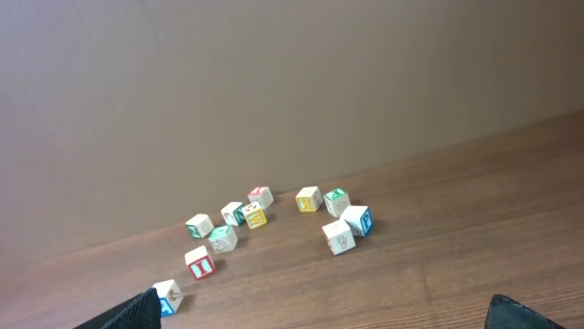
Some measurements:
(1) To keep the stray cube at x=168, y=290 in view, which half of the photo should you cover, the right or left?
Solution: right
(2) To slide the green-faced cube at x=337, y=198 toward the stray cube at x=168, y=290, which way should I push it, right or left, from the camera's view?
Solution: left
